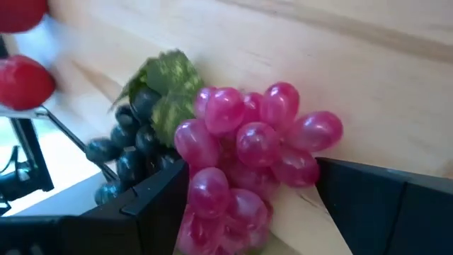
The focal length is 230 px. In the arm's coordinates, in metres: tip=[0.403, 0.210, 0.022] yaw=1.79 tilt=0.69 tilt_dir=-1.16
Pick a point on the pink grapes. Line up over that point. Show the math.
Pink grapes: pixel (247, 153)
Spot straight below the gripper: (252, 167)
Error right in the picture ≈ 0.003 m
Error up in the picture ≈ 0.014 m
Picture right, in the arm's axes = (cos(yaw), sin(yaw)) = (cos(1.79), sin(1.79)) = (-0.217, 0.976)
Picture up, in the arm's axes = (-sin(yaw), cos(yaw)) = (-0.976, -0.217)
Move = error right × picture right + error up × picture up = 0.003 × (-0.217, 0.976) + 0.014 × (-0.976, -0.217) = (-0.014, 0.000) m
Goal = tip + move = (0.403, 0.210) + (-0.014, 0.000) = (0.389, 0.210) m
Distance to move = √((-0.014)² + 0.000²) = 0.014 m
Already lined up (within 0.02 m)? 0.014 < 0.02, so yes
